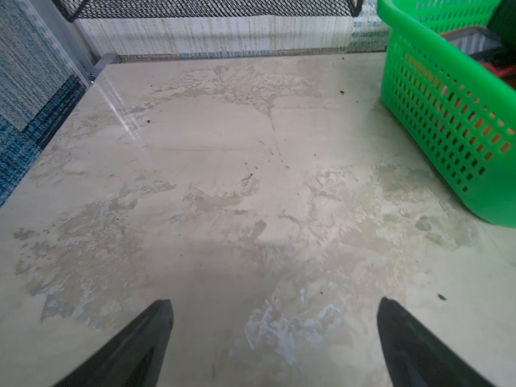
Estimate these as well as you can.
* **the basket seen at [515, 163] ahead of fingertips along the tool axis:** 6.2 cm
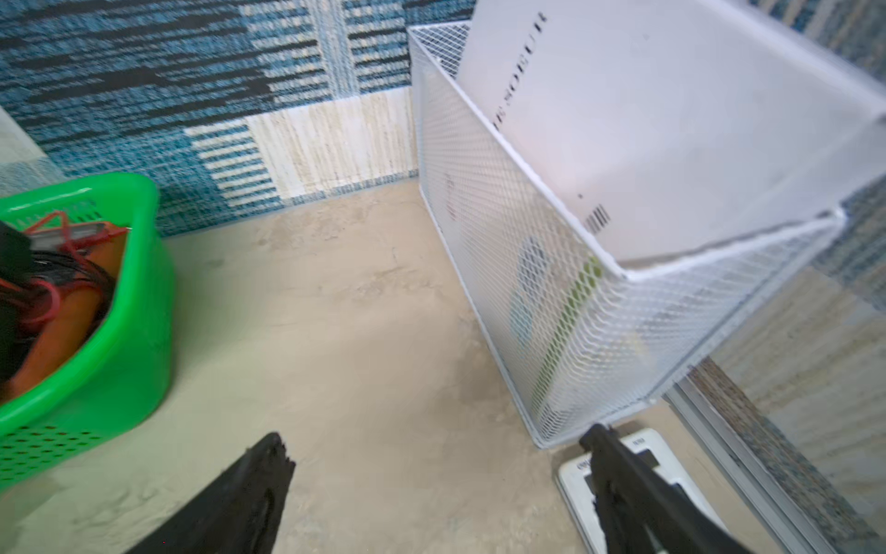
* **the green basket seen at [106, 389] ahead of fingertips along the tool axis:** 9.3 cm
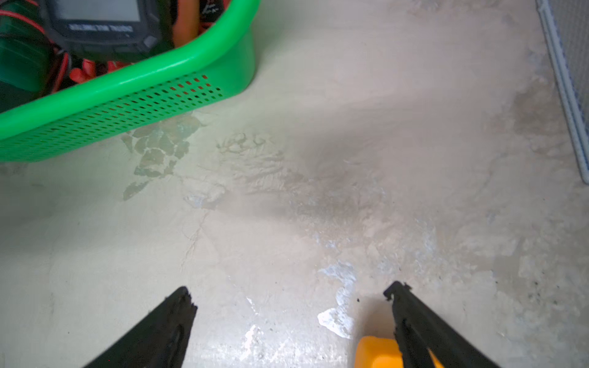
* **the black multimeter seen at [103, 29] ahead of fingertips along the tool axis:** 8.8 cm
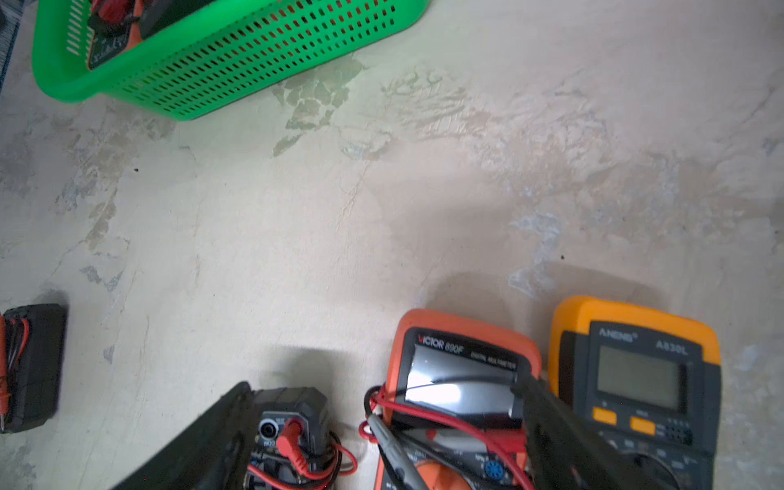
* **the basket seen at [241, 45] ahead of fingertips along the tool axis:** 21.0 cm
